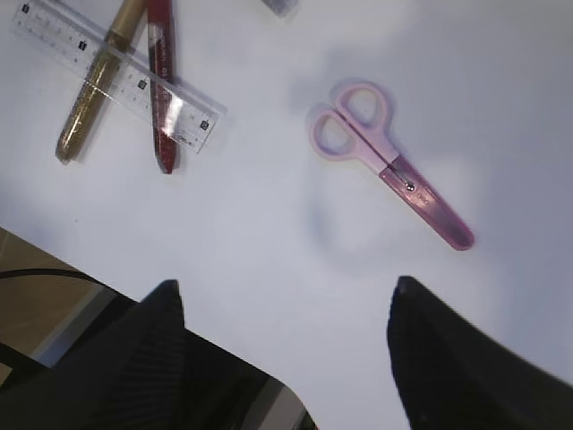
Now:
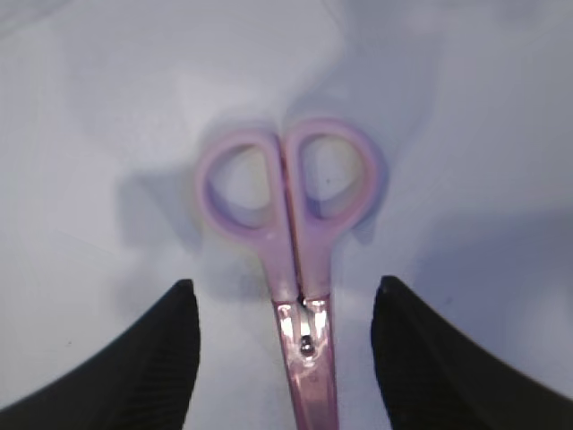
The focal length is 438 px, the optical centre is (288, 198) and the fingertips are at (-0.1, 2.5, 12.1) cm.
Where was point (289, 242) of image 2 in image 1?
[367, 141]
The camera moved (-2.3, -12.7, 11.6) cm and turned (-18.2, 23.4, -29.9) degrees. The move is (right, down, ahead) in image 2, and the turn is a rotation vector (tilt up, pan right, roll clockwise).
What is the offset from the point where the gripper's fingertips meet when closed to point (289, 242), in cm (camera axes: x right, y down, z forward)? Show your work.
Same point in image 1: (367, 141)
Lens distortion: small
With the camera's turn undone = (367, 141) rotated by (18.2, -23.4, 29.9) degrees = (250, -2)
Parallax in y = -2 - 242 = -244 px
Pixels from centre = -2 - 198 = -200 px
Depth = (focal length * move down - pixels from centre * move ahead) / parallax = (438 * (-12.7) - (-200) * 11.6) / (-244) = (-5562.6 - (-2320)) / (-244) = -3242.6 / (-244) = 13.3 cm
Right of the camera = (x - centre x) * depth / focal length = (289 - 288) * 13.3 / 438 = 0.0 cm
Down from the camera = (y - centre y) * depth / focal length = (242 - 198) * 13.3 / 438 = 1.3 cm
Offset = (right, down, depth) - fingertips = (0.0, 1.3, 13.3) - (-0.1, 2.5, 12.1) = (0.1, -1.2, 1.2) cm
Would the fingertips close on that exact spot? no
